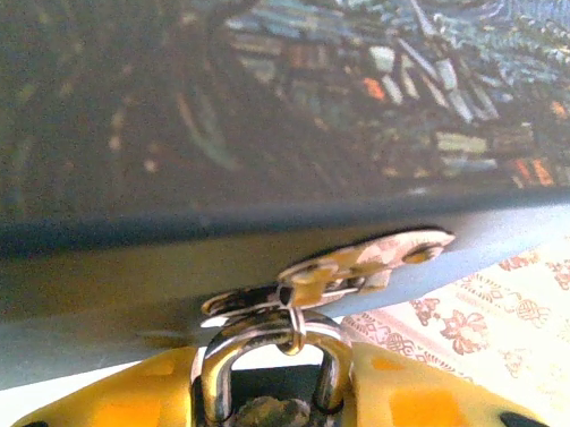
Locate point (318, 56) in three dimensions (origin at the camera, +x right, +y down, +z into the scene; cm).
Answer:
(0.5, -2.2, 6.2)

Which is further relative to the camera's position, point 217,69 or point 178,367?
point 178,367

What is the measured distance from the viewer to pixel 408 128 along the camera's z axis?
0.063 m

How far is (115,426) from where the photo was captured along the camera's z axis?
64 millimetres

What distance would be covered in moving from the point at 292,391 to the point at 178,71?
5.5cm

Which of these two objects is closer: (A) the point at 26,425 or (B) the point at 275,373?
(A) the point at 26,425

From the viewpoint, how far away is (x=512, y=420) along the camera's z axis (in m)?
0.062

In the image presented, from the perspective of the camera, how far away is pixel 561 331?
0.616 m

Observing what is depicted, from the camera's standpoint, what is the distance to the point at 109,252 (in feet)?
0.154

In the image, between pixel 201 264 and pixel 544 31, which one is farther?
pixel 544 31

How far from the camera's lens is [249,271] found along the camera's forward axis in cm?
6.1

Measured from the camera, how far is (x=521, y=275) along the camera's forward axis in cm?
64.4

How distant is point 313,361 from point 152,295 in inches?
1.44

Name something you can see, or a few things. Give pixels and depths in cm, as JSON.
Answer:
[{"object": "box", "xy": [181, 68], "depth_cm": 5.5}, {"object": "padlock", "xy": [264, 403], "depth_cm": 7.3}, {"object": "metal hasp", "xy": [350, 267], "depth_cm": 6.5}]

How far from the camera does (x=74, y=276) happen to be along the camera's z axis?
0.050 m

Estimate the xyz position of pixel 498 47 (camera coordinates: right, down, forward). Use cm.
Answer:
(3.5, -2.8, 7.4)

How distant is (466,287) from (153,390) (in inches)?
26.56

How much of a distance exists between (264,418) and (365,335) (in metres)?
0.695
